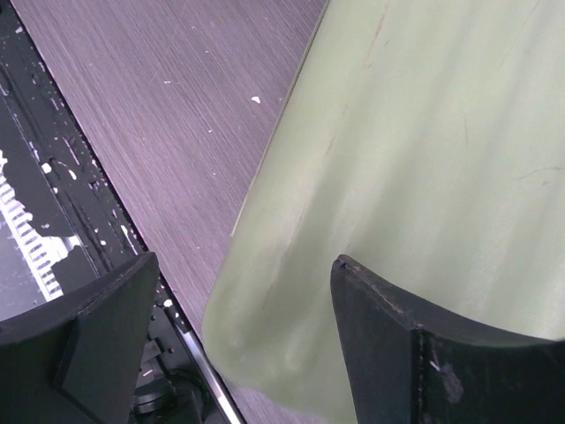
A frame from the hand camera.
How far is the spot at x=304, y=288 from me, looking through this camera? Reply in plain English.

It's about 17.3 centimeters away.

How far is the spot at x=493, y=74 from me, looking through this camera? Reply in plain English.

It's about 18.4 centimeters away.

How far is the spot at x=154, y=64 from me, looking through this camera? Reply in plain English.

It's about 43.6 centimeters away.

How far is the spot at x=470, y=180 from me, looking through this camera? Reply in plain English.

It's about 18.0 centimeters away.

How far is the spot at x=274, y=247 from me, looking through this camera? Reply in plain English.

It's about 17.2 centimeters away.

